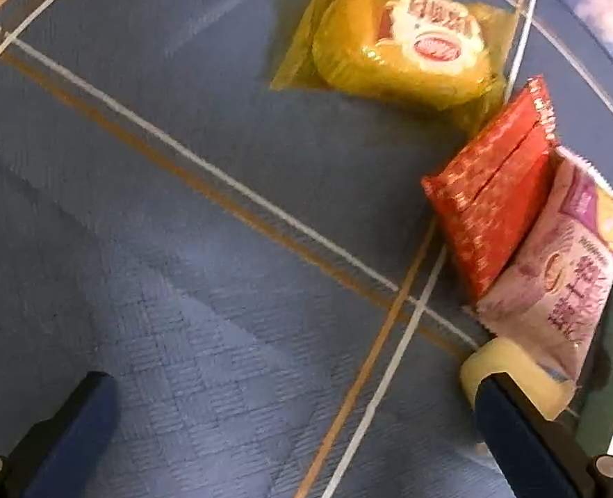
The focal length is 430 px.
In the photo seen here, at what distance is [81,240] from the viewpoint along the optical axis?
4.97 inches

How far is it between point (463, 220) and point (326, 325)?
2.43 inches

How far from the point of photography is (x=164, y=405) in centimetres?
12.6

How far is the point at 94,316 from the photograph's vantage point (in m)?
0.124

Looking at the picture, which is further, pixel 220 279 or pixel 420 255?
pixel 420 255

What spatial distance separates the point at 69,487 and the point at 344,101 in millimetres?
162

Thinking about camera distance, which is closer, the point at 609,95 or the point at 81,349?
the point at 81,349

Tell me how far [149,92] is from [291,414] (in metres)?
0.126

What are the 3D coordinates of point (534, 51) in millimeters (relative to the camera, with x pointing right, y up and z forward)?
(146, 126, 223)

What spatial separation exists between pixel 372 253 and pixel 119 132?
10.2 centimetres

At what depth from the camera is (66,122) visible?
0.130 metres

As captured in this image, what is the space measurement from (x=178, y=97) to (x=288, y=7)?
6.8 cm

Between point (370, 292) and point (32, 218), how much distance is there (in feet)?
0.404

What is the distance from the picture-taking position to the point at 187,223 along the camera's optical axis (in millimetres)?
139

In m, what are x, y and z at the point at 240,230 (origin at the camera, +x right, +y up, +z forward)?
(-0.023, 0.006, 0.144)

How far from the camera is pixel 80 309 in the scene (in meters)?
0.123

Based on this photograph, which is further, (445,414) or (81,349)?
(445,414)

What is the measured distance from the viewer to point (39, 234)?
0.122 m

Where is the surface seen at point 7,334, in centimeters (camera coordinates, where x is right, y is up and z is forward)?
(-9.8, -2.8, 11.2)

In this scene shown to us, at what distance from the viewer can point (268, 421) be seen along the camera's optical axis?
0.136 m

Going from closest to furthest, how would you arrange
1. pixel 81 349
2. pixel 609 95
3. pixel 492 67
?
pixel 81 349 → pixel 492 67 → pixel 609 95

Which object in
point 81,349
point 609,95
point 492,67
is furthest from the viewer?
point 609,95

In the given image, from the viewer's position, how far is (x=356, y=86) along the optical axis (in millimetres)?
156
